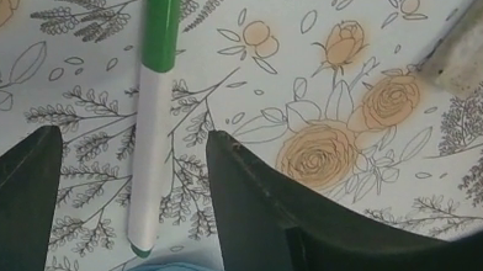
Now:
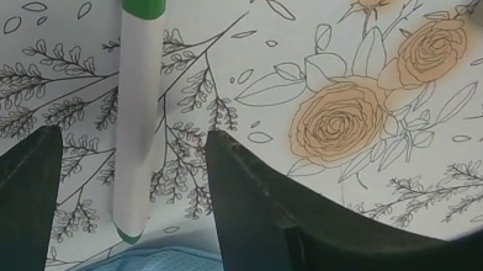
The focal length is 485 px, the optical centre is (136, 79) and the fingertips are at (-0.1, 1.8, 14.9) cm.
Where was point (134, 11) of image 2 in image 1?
[150, 65]
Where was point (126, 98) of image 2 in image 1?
[142, 133]
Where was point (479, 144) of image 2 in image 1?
[440, 181]
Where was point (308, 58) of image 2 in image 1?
[289, 104]
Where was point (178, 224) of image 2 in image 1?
[182, 244]
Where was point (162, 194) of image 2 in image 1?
[169, 216]
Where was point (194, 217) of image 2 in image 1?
[196, 238]
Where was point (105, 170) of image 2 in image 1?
[123, 194]
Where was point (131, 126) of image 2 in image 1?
[145, 156]
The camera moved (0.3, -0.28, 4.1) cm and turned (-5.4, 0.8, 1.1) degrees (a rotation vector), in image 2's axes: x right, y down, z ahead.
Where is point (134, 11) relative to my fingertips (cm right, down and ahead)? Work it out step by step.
Same point in image 1: (150, 65)
Lens distortion: small, but the point shifts too little to triangulate reliably
Estimated depth ≈ 13.8 cm
Right of the camera = (x - centre x) · depth / focal length = (134 - 136) · 13.8 / 485 = -0.1 cm
Down from the camera = (y - centre y) · depth / focal length = (11 - 79) · 13.8 / 485 = -1.9 cm
Offset = (right, down, depth) - fingertips = (-0.1, -1.9, 13.8) - (-0.1, 1.8, 14.9) = (0.0, -3.7, -1.1) cm
Between the fingers? no
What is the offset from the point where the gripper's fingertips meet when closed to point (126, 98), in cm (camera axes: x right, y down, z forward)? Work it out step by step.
Same point in image 1: (142, 133)
Lens distortion: small
With the camera's turn undone = (142, 133) rotated by (5.4, -0.8, -1.1) degrees = (136, 87)
Disparity in y = 87 - 98 = -11 px
Pixels from centre = 87 - 79 = 8 px
Depth = (focal length · move down - pixels from centre · move ahead) / disparity = (485 · (-0.28) - 8 · 4.1) / (-11) = (-135.8 - 32.8) / (-11) = -168.6 / (-11) = 15.3 cm
Right of the camera = (x - centre x) · depth / focal length = (126 - 136) · 15.3 / 485 = -0.3 cm
Down from the camera = (y - centre y) · depth / focal length = (98 - 79) · 15.3 / 485 = 0.6 cm
Offset = (right, down, depth) - fingertips = (-0.3, 0.6, 15.3) - (-0.1, 1.8, 14.9) = (-0.2, -1.2, 0.4) cm
Between the fingers? maybe
